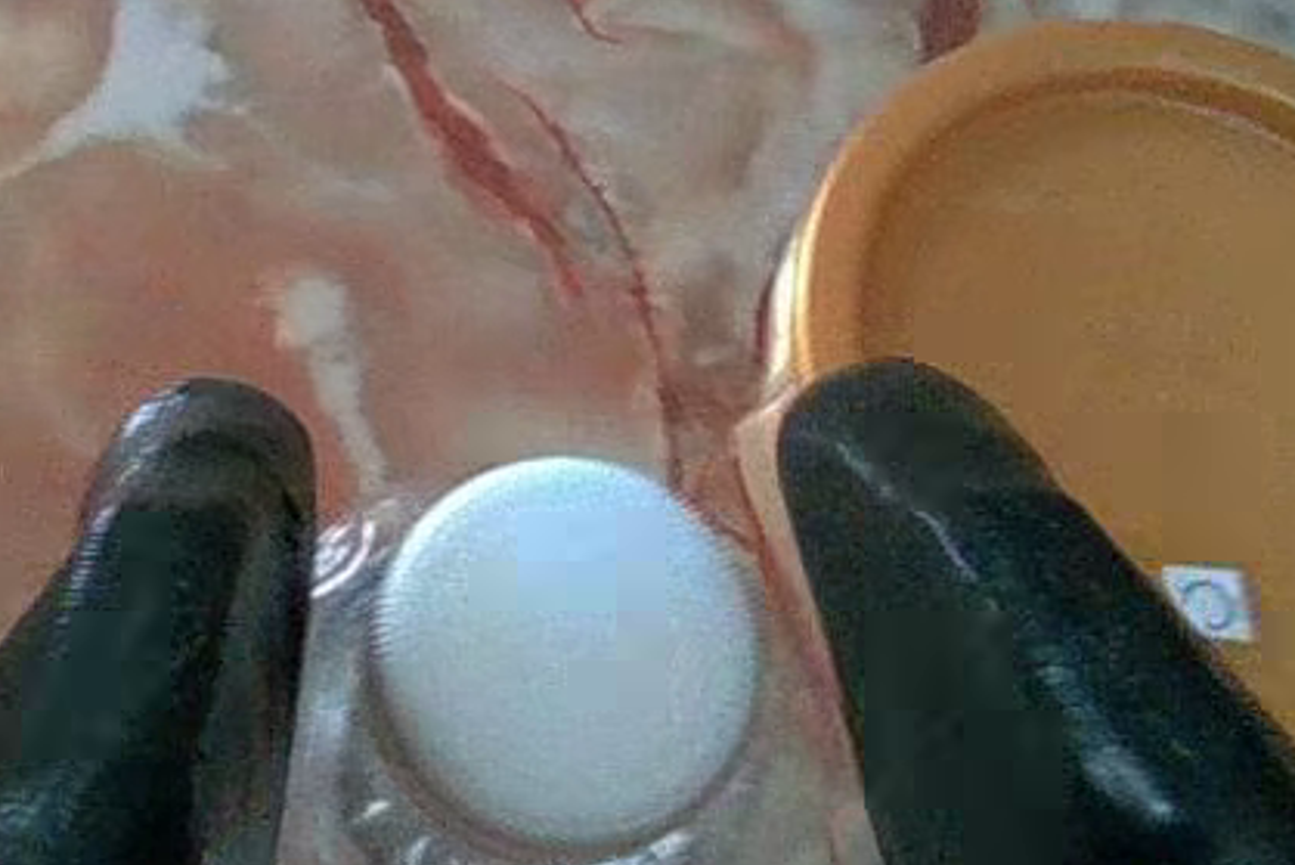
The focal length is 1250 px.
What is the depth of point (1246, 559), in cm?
18.9
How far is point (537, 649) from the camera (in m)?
0.088
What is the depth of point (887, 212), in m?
0.203
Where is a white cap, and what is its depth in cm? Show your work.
Location: (568, 624)
Edge pixels: (427, 514), (701, 788)
Span in pixels = sqrt((701 - 427)**2 + (788 - 514)**2) = 387 px
True span ~ 2.7 cm
Distance = focal length * true span / span in pixels = 1250 * 2.7 / 387 = 8.7 cm
